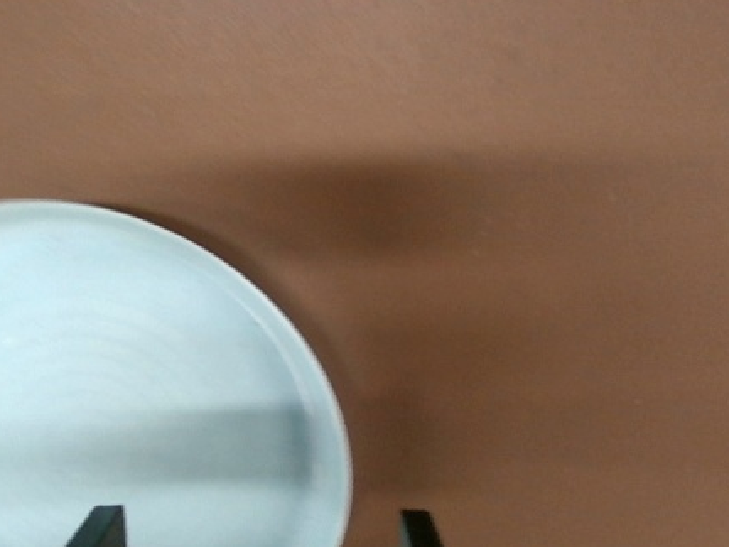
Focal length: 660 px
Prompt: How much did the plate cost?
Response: Can't tell from the photo

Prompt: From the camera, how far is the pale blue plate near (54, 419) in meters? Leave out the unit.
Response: 0.222

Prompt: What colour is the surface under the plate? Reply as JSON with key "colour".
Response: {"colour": "brown"}

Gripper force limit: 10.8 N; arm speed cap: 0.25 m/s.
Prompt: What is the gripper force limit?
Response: The gripper force limit is 10.8 N.

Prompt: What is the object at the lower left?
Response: A round plate

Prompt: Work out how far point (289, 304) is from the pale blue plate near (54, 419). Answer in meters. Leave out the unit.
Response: 0.095

